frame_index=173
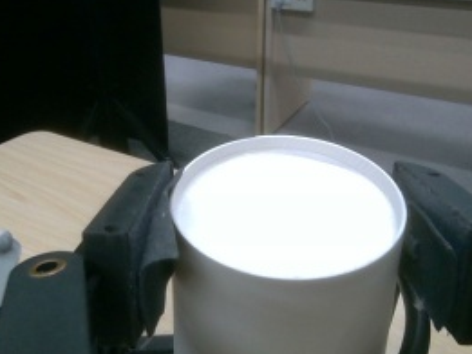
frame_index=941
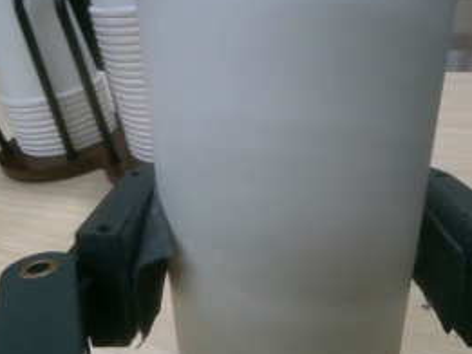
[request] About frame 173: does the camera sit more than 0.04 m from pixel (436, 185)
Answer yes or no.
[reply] yes
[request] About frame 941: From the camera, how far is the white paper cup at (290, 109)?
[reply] I'd estimate 0.05 m.
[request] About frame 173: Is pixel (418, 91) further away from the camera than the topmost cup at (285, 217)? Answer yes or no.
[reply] yes
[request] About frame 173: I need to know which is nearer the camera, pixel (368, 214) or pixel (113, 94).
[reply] Pixel (368, 214) is closer to the camera.
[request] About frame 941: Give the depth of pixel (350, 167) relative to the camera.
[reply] Estimated at 0.06 m.
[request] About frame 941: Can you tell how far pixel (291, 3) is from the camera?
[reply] Around 0.05 m.
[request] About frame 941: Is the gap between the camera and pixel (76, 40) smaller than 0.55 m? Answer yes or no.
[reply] yes
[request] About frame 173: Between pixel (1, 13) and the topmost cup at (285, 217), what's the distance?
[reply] About 1.33 m apart.
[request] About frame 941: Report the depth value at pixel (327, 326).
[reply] About 0.07 m.
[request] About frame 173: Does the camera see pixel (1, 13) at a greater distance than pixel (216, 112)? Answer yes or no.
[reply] no
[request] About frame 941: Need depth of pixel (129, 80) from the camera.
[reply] That's 0.24 m.
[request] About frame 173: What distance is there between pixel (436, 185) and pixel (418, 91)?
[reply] Straight line: 1.40 m.
